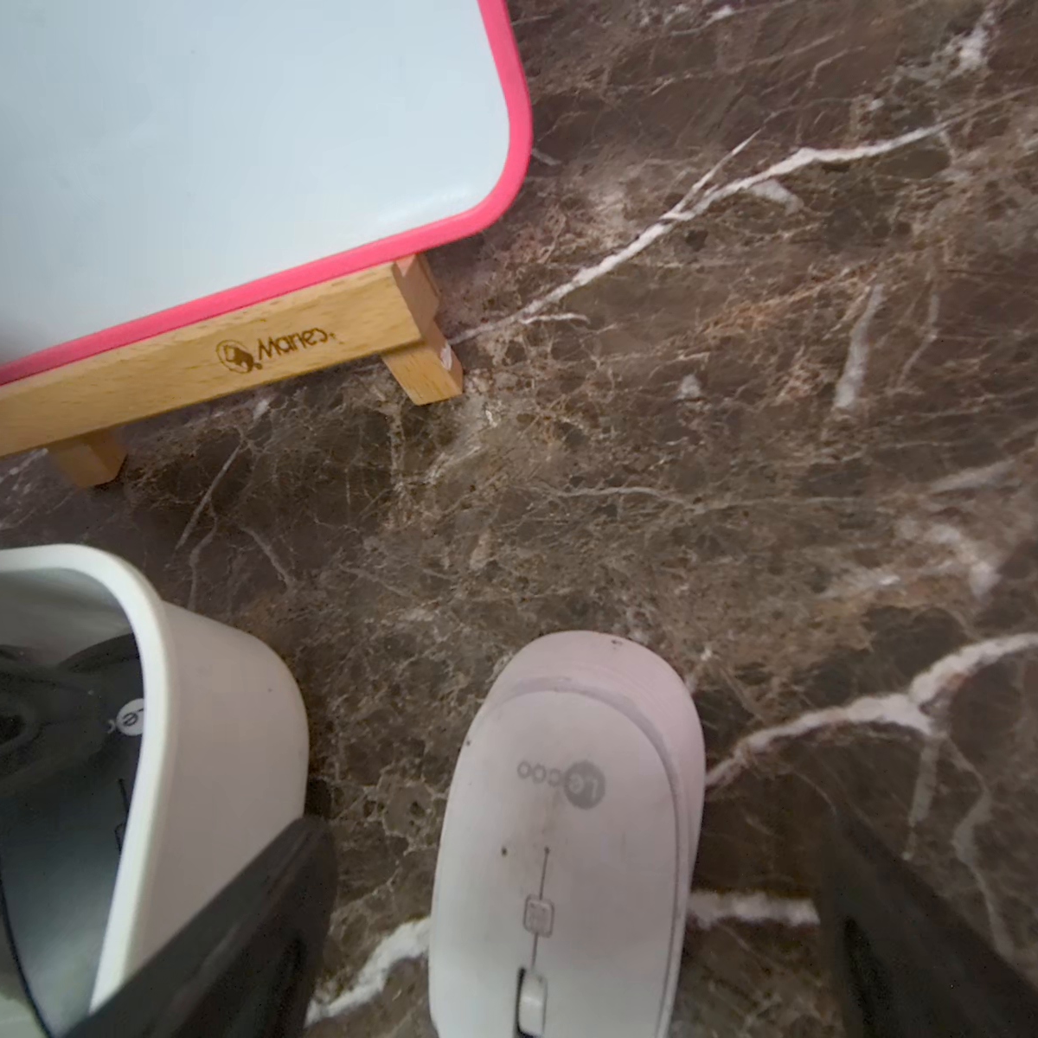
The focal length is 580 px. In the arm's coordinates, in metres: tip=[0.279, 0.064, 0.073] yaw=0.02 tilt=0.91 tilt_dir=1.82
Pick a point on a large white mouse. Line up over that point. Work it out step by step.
Large white mouse: at (568, 841)
Where the gripper would land: (611, 840)
Gap right in the picture ≈ -0.009 m
Gap up in the picture ≈ -0.001 m
Picture right, in the arm's axes = (cos(yaw), sin(yaw)) = (cos(0.02), sin(0.02)) = (1.000, 0.020)
Picture up, in the arm's axes = (-sin(yaw), cos(yaw)) = (-0.020, 1.000)
Move = gap right × picture right + gap up × picture up = -0.009 × (1.000, 0.020) + (-0.001) × (-0.020, 1.000) = (-0.009, -0.001) m
New position = tip + move = (0.279, 0.064) + (-0.009, -0.001) = (0.270, 0.063) m
Distance to move = √((-0.009)² + (-0.001)²) = 0.009 m
Lined up before moving (within 0.02 m)? 0.009 < 0.02, so yes
